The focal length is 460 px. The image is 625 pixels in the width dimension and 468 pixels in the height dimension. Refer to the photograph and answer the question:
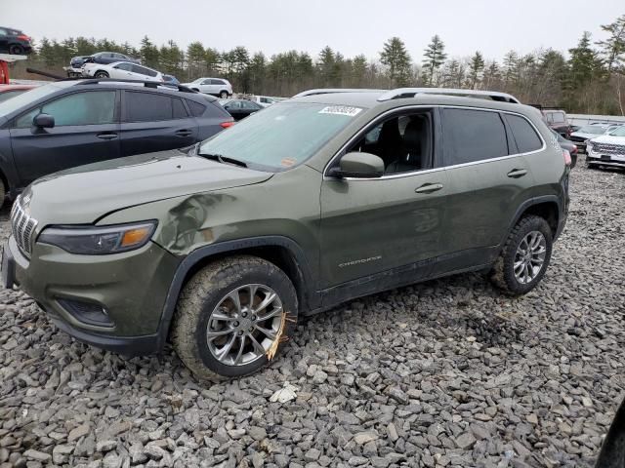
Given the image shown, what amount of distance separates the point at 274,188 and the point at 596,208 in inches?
341

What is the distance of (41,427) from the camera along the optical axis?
2.36 metres

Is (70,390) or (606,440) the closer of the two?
(606,440)

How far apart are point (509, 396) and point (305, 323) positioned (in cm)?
150

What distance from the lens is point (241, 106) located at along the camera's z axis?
22734mm

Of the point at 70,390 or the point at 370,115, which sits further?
the point at 370,115

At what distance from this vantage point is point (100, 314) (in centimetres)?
238

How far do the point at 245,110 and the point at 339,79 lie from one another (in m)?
44.7

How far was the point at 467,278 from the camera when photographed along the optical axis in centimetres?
463

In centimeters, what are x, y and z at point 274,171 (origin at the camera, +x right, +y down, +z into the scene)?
(-23, -39, 286)

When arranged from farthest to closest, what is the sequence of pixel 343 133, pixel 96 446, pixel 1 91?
pixel 1 91 → pixel 343 133 → pixel 96 446

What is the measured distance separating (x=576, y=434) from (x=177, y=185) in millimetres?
2630

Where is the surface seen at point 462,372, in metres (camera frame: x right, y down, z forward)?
(1.01, 0.93, 3.08)

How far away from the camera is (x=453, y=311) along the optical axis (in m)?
3.94

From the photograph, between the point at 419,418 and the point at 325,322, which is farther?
the point at 325,322

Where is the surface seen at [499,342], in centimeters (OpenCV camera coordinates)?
(143, 83, 350)

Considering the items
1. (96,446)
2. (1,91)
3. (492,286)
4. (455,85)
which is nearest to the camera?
(96,446)

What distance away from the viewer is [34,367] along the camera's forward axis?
2828mm

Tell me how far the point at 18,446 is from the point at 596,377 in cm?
349

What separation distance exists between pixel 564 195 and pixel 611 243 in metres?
2.86

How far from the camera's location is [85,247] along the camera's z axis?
90.0 inches

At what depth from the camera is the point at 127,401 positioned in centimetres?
259

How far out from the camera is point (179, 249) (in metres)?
2.38
